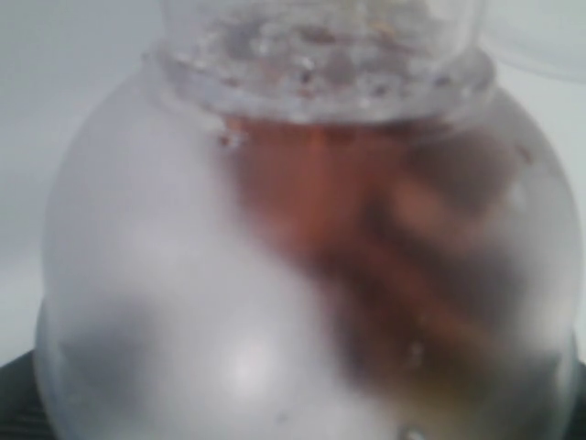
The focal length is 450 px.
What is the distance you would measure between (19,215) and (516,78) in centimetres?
36.5

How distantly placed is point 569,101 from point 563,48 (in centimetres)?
4.1

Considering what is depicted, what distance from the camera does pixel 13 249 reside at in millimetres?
323

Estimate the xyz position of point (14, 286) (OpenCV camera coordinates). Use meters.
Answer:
(-0.199, 0.062, 0.328)

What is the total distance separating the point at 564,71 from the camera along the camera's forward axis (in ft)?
0.946

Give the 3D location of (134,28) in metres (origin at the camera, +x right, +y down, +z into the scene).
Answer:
(-0.113, -0.122, 0.326)

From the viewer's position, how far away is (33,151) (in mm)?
316

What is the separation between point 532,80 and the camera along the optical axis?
1.034ft

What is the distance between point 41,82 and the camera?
0.311 metres

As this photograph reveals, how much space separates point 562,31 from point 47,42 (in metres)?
0.328

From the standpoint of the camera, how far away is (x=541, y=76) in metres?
0.307

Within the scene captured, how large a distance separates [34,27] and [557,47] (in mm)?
336

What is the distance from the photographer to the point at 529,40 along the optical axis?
0.294 metres

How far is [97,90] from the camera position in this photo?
0.323 m

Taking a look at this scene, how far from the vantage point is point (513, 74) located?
0.326 meters

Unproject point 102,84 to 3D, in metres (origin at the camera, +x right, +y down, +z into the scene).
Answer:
(-0.135, -0.082, 0.323)
